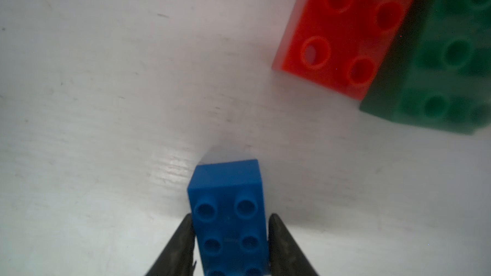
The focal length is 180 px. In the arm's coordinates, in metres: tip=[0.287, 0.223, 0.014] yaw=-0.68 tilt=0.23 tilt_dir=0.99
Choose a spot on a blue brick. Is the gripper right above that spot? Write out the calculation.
Blue brick: at (229, 224)
Spot straight below the gripper: (230, 224)
Gap right in the picture ≈ 0.000 m
Gap up in the picture ≈ 0.013 m
Picture right, in the arm's axes = (cos(yaw), sin(yaw)) = (cos(-0.68), sin(-0.68)) = (0.778, -0.629)
Picture up, in the arm's axes = (-sin(yaw), cos(yaw)) = (0.629, 0.778)
Move = gap right * picture right + gap up * picture up = 0.000 * (0.778, -0.629) + 0.013 * (0.629, 0.778) = (0.008, 0.010) m
Target = tip + move = (0.287, 0.223) + (0.008, 0.010) = (0.295, 0.233) m
Distance to move = sqrt(0.008^2 + 0.010^2) = 0.013 m
Lined up (within 0.02 m)? 0.013 < 0.02, so yes
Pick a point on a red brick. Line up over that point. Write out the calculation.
Red brick: at (343, 26)
Spot straight below the gripper: (230, 224)
Gap right in the picture ≈ 0.037 m
Gap up in the picture ≈ 0.085 m
Picture right, in the arm's axes = (cos(yaw), sin(yaw)) = (cos(-0.68), sin(-0.68)) = (0.778, -0.629)
Picture up, in the arm's axes = (-sin(yaw), cos(yaw)) = (0.629, 0.778)
Move = gap right * picture right + gap up * picture up = 0.037 * (0.778, -0.629) + 0.085 * (0.629, 0.778) = (0.082, 0.043) m
Target = tip + move = (0.287, 0.223) + (0.082, 0.043) = (0.369, 0.266) m
Distance to move = sqrt(0.082^2 + 0.043^2) = 0.093 m
Lined up before moving (within 0.02 m)? 0.093 >= 0.02, so no
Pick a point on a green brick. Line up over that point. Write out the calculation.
Green brick: at (448, 55)
Spot straight below the gripper: (230, 224)
Gap right in the picture ≈ 0.074 m
Gap up in the picture ≈ 0.078 m
Picture right, in the arm's axes = (cos(yaw), sin(yaw)) = (cos(-0.68), sin(-0.68)) = (0.778, -0.629)
Picture up, in the arm's axes = (-sin(yaw), cos(yaw)) = (0.629, 0.778)
Move = gap right * picture right + gap up * picture up = 0.074 * (0.778, -0.629) + 0.078 * (0.629, 0.778) = (0.107, 0.014) m
Target = tip + move = (0.287, 0.223) + (0.107, 0.014) = (0.394, 0.237) m
Distance to move = sqrt(0.107^2 + 0.014^2) = 0.108 m
Lined up before moving (within 0.02 m)? 0.108 >= 0.02, so no
